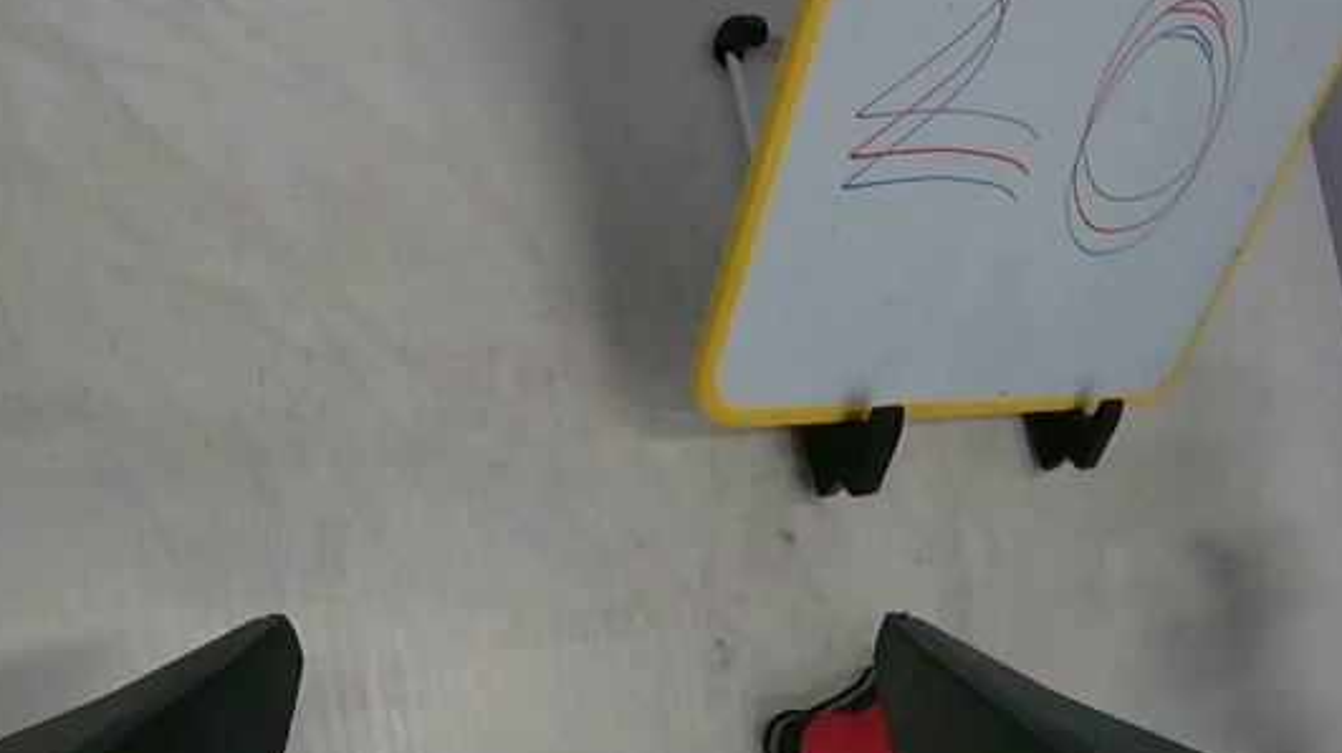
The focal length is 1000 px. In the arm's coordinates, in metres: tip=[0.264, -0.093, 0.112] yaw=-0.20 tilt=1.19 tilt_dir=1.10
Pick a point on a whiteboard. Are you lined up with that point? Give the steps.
Whiteboard: at (1039, 109)
Spot straight below the gripper: (342, 678)
Gap right in the picture ≈ 0.171 m
Gap up in the picture ≈ 0.168 m
Picture right, in the arm's axes = (cos(yaw), sin(yaw)) = (cos(-0.20), sin(-0.20)) = (0.980, -0.199)
Picture up, in the arm's axes = (-sin(yaw), cos(yaw)) = (0.199, 0.980)
Move = gap right × picture right + gap up × picture up = 0.171 × (0.980, -0.199) + 0.168 × (0.199, 0.980) = (0.201, 0.131) m
Goal = tip + move = (0.264, -0.093) + (0.201, 0.131) = (0.465, 0.038) m
Length of the move = √(0.201² + 0.131²) = 0.240 m
Lined up (within 0.02 m)? 0.240 ≥ 0.02, so no
